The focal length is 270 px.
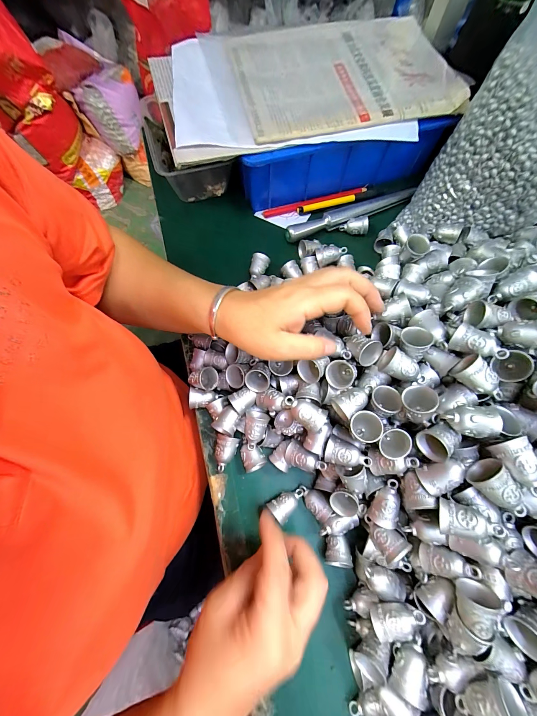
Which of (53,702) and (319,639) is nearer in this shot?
(53,702)

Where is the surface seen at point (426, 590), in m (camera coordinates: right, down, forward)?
(0.122, 0.179, 0.210)

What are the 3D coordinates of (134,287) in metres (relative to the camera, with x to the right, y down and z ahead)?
(-0.127, -0.066, 0.257)

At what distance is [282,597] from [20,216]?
27.9 centimetres

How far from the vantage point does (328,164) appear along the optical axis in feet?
1.172

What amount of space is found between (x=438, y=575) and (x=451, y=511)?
0.059 meters

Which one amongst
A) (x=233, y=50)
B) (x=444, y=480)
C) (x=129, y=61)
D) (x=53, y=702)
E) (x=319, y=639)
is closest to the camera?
(x=53, y=702)

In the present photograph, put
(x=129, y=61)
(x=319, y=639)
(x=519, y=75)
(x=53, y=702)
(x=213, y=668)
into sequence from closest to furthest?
(x=53, y=702) < (x=213, y=668) < (x=319, y=639) < (x=519, y=75) < (x=129, y=61)

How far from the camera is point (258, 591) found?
0.179 m

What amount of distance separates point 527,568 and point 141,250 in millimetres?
402

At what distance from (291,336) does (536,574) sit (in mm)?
225

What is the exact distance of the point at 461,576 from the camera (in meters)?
0.199

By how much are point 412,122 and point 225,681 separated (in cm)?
54.2

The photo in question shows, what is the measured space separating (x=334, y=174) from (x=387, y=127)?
0.073m

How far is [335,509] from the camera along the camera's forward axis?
24.9 cm

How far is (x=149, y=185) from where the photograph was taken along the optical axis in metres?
1.453

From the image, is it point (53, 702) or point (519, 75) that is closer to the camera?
point (53, 702)

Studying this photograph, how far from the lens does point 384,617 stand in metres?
0.212

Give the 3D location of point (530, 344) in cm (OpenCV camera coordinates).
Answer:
(19.9, -1.0, 21.1)

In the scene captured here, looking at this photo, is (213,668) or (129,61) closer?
(213,668)

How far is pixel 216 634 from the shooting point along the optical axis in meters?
0.175

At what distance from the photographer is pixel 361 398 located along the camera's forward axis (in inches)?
9.04

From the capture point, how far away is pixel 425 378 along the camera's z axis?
235 mm
